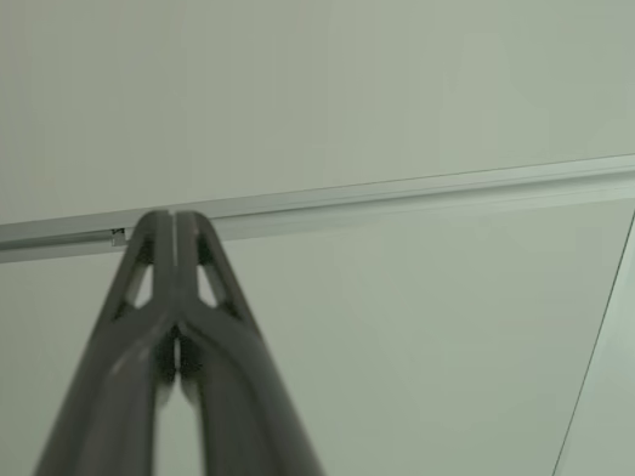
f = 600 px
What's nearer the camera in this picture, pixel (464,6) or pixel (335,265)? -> Pixel (464,6).
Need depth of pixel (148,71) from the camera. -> 64.1 cm.
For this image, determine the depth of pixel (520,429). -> 119.6 cm.
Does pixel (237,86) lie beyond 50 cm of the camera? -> Yes.
